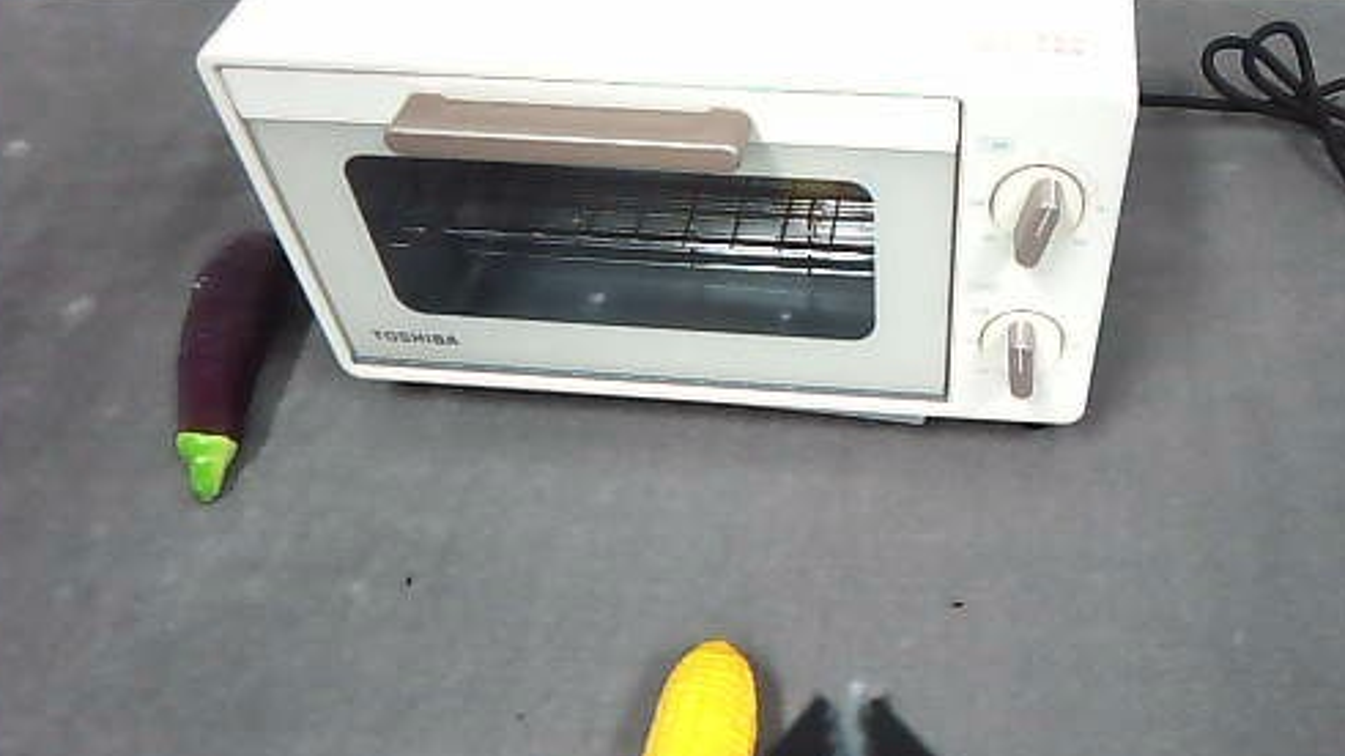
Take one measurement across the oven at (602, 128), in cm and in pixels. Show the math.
Actual span ≈ 35.5 cm
Endpoints: (228, 128), (1129, 128)
Apparent span = 1129 - 228 = 901 px
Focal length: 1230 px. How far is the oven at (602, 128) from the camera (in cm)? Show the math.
Depth = focal length · actual span / apparent span = 1230 · 35.5 / 901 = 48.5 cm
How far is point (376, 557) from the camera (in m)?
0.567
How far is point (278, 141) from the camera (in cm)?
50.1
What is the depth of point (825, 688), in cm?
52.3
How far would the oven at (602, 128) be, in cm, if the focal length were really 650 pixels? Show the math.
Depth = focal length · actual span / apparent span = 650 · 35.5 / 901 = 25.6 cm
